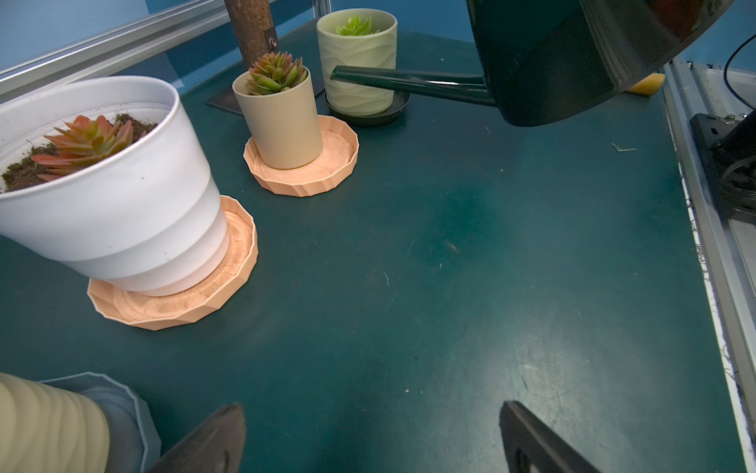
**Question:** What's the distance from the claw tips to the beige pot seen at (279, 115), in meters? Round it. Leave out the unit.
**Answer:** 0.28

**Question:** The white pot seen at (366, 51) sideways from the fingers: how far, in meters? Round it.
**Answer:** left: 0.01

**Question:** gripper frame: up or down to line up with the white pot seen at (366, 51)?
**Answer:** up

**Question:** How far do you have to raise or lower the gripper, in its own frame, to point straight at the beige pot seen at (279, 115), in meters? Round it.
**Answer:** up: 0.08

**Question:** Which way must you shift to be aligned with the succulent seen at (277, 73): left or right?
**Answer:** left

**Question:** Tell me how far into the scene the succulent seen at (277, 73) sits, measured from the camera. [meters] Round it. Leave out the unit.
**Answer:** 0.27

